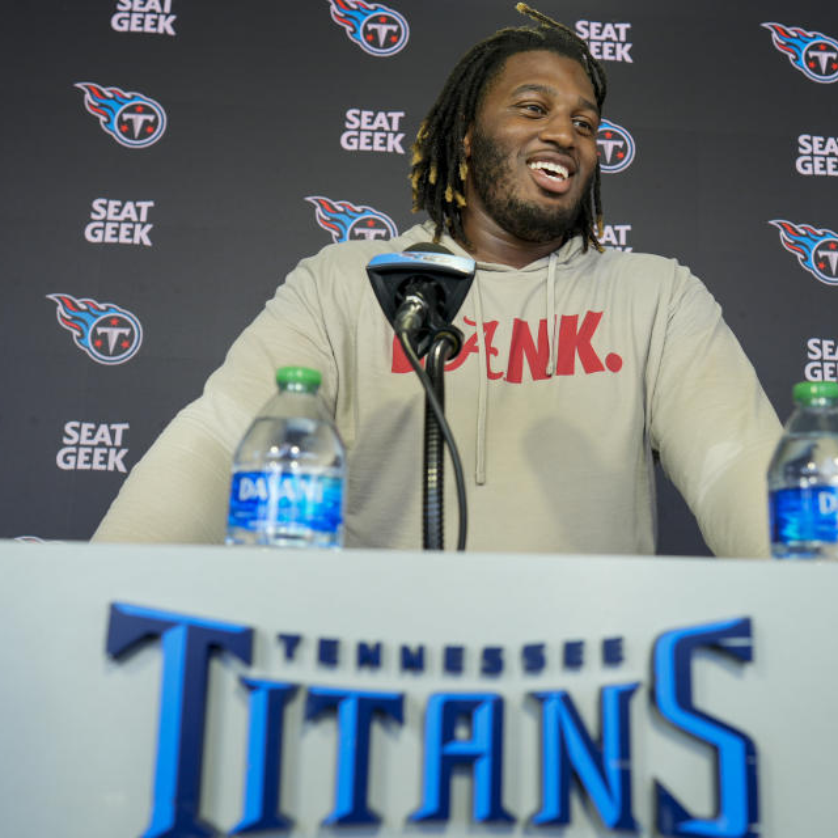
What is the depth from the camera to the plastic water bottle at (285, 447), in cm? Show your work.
Edges: (294, 366), (283, 547)
Actual size across the line of sight ≈ 12.4 cm
Apparent size = √((294 - 283)² + (547 - 366)²) = 181 px
Focal length ≈ 1030 px
Distance = focal length × actual size / apparent size = 1030 × 12.4 / 181 = 70.6 cm
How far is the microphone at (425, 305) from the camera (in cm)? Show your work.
Edges: (420, 242), (420, 358)
Actual size across the line of sight ≈ 9.1 cm
Apparent size = 358 - 242 = 116 px
Distance = focal length × actual size / apparent size = 1030 × 9.1 / 116 = 80.8 cm
